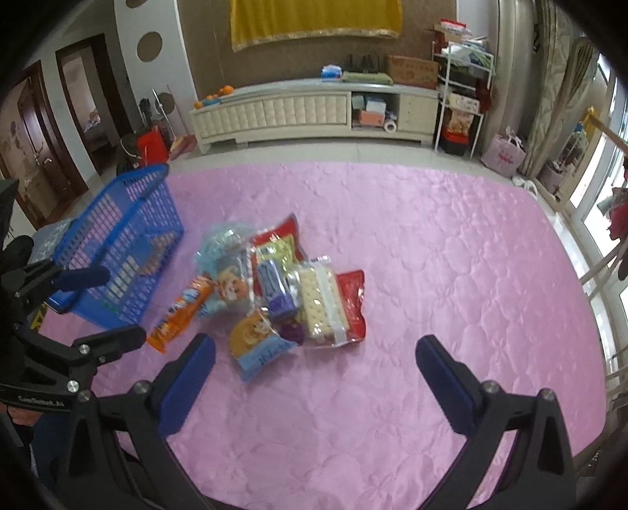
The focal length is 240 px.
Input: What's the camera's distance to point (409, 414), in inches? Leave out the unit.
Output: 7.4
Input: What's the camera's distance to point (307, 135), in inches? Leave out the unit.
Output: 56.5
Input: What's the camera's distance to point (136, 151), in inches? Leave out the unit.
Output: 53.1
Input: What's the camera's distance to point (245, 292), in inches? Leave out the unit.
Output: 9.6
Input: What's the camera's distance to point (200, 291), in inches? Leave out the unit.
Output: 9.1
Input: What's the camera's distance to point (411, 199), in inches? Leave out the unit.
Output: 14.7
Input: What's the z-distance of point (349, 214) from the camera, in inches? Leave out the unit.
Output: 14.1
